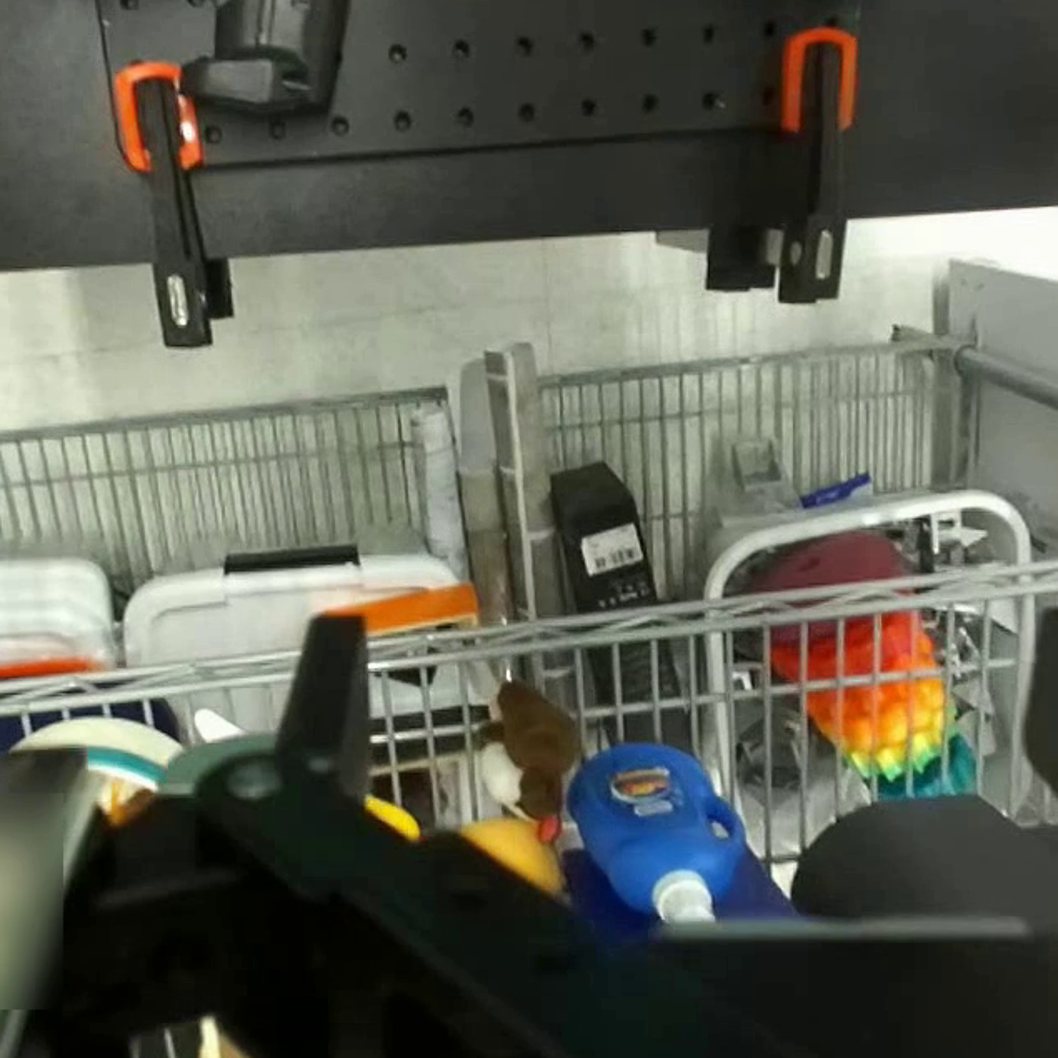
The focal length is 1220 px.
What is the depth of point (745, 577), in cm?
112.9
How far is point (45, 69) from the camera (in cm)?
48.1
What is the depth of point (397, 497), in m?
1.21
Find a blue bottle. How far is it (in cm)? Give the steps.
Location: (662, 827)
Edges: (605, 873), (714, 793)
Size in the image = sqrt((714 - 605)^2 + (873 - 793)^2) = 135 px
True size ≈ 6.8 cm
Depth = focal length * true size / size in the image = 1220 * 6.8 / 135 = 61.5 cm
